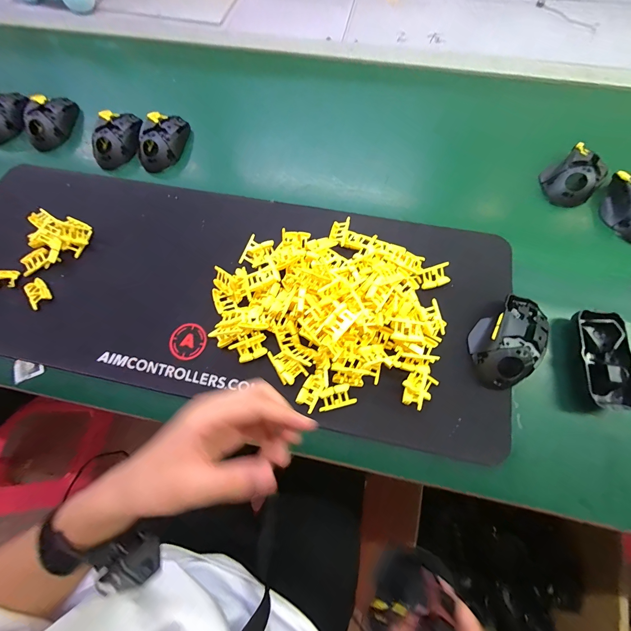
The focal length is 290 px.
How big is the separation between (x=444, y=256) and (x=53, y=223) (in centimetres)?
57.6

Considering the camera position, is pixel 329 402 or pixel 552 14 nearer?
pixel 329 402

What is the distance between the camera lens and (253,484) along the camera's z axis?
0.632 feet

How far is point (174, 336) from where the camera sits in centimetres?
37.7

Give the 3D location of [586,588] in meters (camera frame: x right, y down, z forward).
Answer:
(0.564, 0.567, 0.600)

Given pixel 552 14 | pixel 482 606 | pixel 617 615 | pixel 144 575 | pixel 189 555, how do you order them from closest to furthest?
pixel 144 575
pixel 189 555
pixel 617 615
pixel 552 14
pixel 482 606

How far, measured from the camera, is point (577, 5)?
0.62 m

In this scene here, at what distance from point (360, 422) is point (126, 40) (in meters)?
0.96

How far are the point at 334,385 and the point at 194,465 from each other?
173mm

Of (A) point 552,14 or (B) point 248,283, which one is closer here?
(B) point 248,283

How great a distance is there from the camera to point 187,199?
472 millimetres

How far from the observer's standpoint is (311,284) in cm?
35.8

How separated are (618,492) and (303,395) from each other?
0.36 m

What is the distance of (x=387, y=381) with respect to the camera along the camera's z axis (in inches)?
13.70

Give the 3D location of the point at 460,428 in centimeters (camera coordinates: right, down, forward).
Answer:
(16.6, 12.9, 33.0)

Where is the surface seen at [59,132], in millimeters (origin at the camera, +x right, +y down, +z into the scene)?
(-456, -326, 514)

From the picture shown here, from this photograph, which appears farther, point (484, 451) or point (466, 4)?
point (466, 4)

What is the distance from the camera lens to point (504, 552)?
701mm

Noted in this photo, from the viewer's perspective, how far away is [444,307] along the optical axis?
1.230ft

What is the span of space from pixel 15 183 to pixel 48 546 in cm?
52.5

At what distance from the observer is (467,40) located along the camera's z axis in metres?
0.60

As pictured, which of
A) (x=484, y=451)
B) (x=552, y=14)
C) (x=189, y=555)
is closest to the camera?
(x=484, y=451)

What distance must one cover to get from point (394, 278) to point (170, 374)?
30.8 cm
